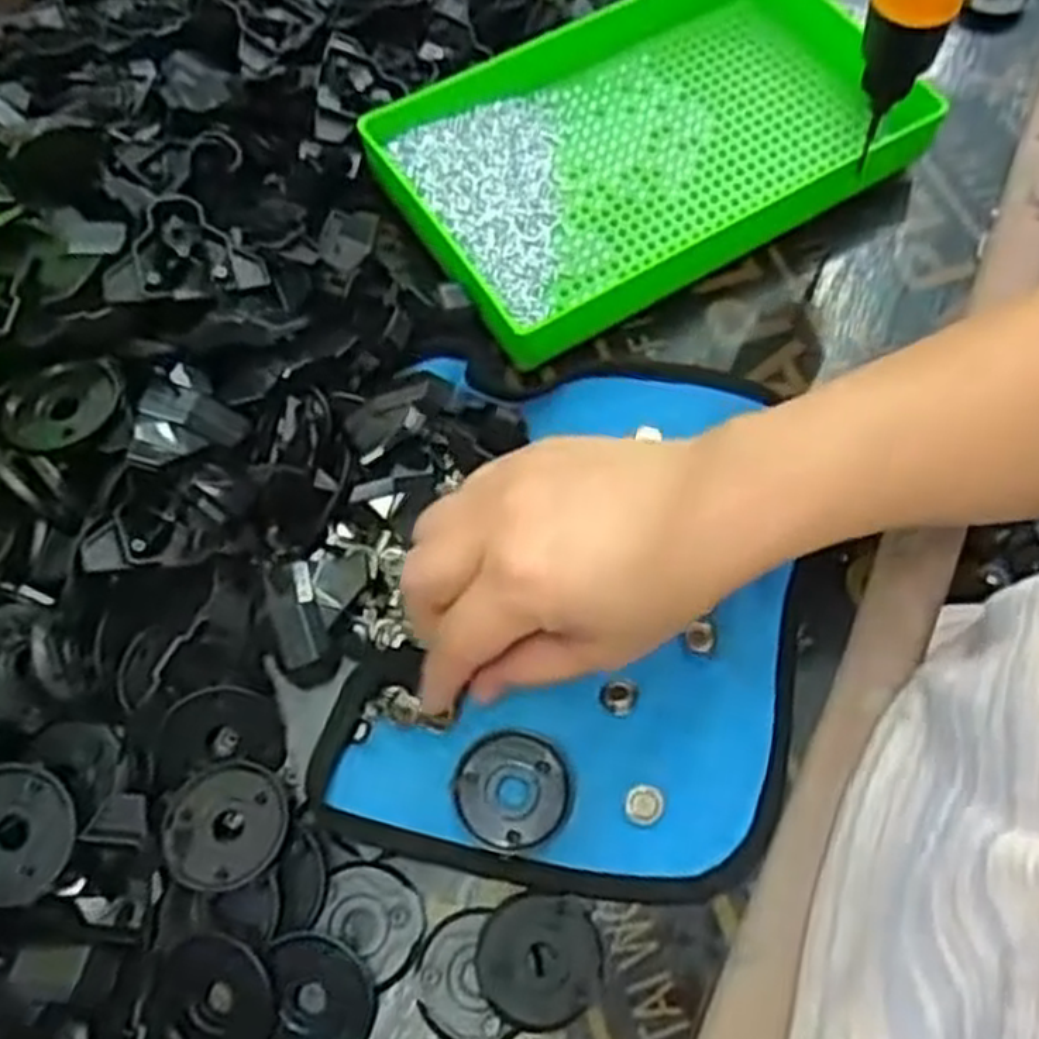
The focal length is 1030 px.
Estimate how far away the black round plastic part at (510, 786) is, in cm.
37.2
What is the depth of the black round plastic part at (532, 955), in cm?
35.0
